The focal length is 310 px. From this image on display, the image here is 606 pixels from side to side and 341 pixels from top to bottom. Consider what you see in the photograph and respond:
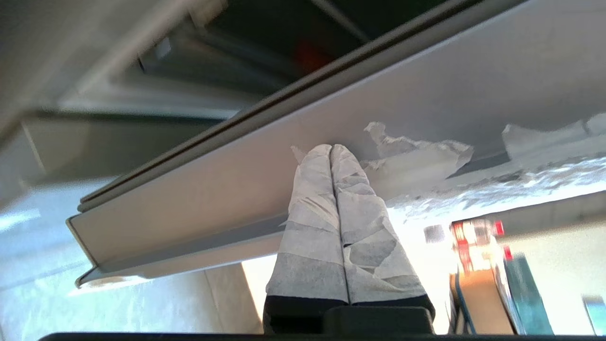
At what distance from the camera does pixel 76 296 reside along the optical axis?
858 millimetres

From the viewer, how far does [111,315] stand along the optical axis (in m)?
0.91

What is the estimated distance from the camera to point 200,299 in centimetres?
115.0

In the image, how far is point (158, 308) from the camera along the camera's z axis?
102.3cm

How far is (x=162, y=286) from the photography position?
1060 mm

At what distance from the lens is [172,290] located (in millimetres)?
1079
